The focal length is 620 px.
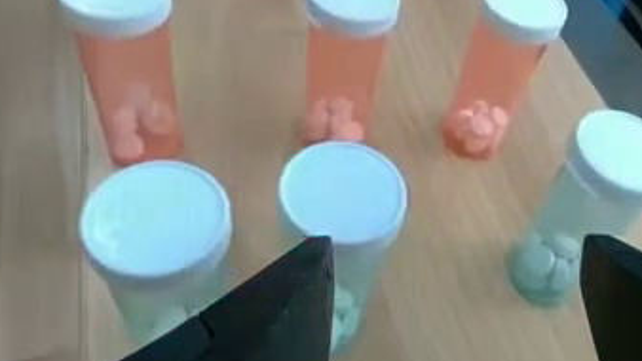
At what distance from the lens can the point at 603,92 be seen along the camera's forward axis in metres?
1.720

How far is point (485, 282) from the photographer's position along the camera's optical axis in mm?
187

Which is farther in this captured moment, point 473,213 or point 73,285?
point 73,285

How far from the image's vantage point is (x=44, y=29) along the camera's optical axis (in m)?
0.452

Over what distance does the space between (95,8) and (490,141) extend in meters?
0.130

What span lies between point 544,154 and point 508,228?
0.039m

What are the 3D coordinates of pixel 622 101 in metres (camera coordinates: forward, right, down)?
(1.704, 0.887, -0.231)

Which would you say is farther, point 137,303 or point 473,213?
point 473,213

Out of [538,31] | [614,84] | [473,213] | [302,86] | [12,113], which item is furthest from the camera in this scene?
[614,84]

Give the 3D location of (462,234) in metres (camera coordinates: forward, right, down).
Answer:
(0.197, 0.046, 0.018)

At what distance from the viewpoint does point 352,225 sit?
12.3 cm

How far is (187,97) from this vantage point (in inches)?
8.79

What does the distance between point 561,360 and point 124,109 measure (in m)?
0.146

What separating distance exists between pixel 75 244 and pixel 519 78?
0.263m

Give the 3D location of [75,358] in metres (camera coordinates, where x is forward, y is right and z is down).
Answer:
(0.317, -0.116, 0.085)

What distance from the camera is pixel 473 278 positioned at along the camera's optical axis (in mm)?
188

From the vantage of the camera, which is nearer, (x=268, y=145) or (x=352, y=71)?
(x=352, y=71)

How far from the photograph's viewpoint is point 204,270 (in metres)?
0.117

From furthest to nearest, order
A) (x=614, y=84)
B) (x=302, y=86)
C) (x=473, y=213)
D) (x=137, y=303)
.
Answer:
1. (x=614, y=84)
2. (x=302, y=86)
3. (x=473, y=213)
4. (x=137, y=303)

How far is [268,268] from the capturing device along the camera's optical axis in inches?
3.70

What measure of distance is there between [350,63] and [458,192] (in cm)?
6.1

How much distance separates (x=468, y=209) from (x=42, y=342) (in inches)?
8.93

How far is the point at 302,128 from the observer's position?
21.9 centimetres
